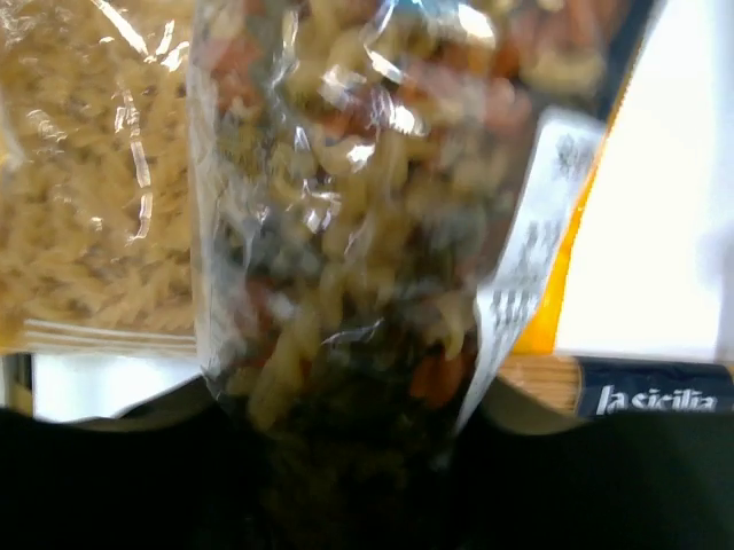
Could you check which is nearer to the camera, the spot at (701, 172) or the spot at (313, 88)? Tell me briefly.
Looks like the spot at (313, 88).
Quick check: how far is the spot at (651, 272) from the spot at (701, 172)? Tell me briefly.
approx 0.065 metres
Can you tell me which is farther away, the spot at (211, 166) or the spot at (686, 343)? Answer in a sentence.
The more distant is the spot at (686, 343).
